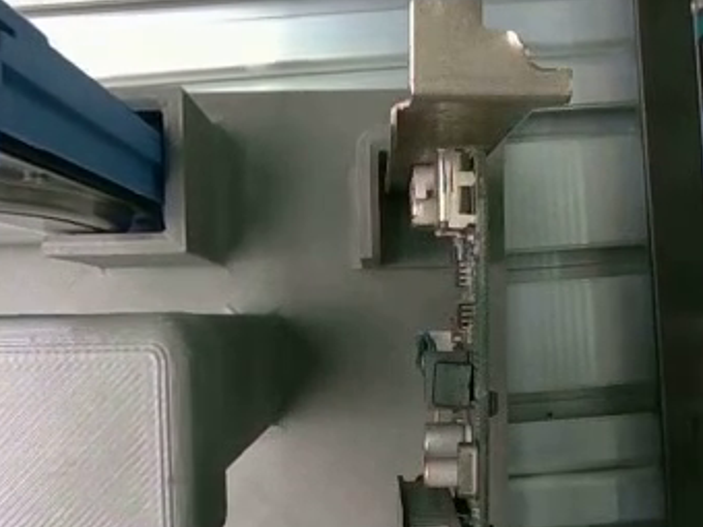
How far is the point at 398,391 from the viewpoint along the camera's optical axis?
225mm

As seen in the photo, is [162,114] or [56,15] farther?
[56,15]

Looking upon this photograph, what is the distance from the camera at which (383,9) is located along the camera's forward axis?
0.236 meters

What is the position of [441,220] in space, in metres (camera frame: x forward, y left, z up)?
(0.150, -0.017, 0.008)

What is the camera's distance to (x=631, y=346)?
226mm

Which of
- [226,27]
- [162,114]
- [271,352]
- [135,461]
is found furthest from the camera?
[226,27]

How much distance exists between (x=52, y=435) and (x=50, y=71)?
6.6 centimetres

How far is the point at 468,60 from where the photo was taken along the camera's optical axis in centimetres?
10.9

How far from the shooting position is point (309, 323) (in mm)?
228

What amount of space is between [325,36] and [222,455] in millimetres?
163

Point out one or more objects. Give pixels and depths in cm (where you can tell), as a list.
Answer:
- gpu (455, 348)
- grey block (67, 443): 8.6 cm

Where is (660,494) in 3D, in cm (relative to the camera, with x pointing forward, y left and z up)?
(22.3, -8.9, -6.6)

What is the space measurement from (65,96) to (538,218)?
0.136m

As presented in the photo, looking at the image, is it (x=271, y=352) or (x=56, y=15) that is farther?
(x=56, y=15)

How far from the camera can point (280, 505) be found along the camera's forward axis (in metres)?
0.225

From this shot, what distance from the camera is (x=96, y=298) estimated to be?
0.758ft

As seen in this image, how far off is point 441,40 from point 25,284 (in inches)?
6.42

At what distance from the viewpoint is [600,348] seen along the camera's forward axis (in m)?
0.227
